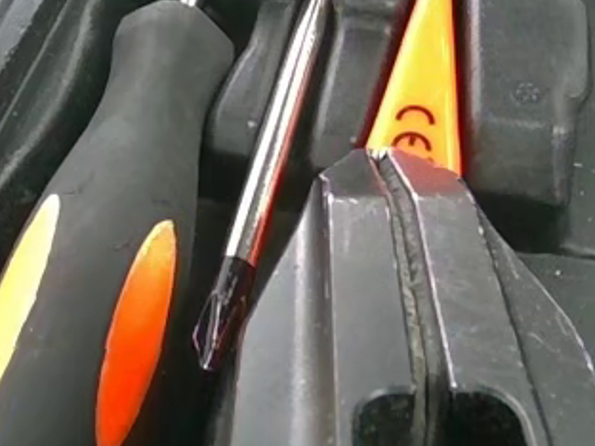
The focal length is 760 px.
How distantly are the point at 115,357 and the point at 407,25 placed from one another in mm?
69

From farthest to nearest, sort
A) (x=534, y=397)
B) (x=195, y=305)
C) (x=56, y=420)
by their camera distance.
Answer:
1. (x=195, y=305)
2. (x=56, y=420)
3. (x=534, y=397)

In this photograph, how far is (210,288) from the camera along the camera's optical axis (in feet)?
0.35

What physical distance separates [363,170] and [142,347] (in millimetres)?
33

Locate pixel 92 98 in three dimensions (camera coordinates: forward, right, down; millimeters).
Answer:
(114, -31, -19)

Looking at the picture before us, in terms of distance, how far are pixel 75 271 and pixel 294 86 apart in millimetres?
45

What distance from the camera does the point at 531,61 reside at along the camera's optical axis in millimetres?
111

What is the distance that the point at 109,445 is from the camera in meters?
0.09

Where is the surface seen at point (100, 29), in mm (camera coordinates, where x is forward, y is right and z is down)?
(117, -31, -31)

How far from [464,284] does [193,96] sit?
0.06 m

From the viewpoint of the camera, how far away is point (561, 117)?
4.17 inches

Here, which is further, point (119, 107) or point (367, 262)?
point (119, 107)

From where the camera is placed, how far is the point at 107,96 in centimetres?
11.0

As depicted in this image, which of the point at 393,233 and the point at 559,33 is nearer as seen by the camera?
the point at 393,233

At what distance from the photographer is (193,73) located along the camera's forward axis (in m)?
0.11

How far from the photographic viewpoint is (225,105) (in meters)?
0.11

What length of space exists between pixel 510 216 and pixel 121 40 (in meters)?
0.07

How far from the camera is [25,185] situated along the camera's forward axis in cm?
10.4

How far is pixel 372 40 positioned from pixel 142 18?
37mm

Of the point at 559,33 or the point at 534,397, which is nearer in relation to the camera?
the point at 534,397

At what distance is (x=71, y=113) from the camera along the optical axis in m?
0.11

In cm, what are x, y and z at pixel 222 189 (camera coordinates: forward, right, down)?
(11.5, -1.2, -0.5)

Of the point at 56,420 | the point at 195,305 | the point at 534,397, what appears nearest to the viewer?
the point at 534,397
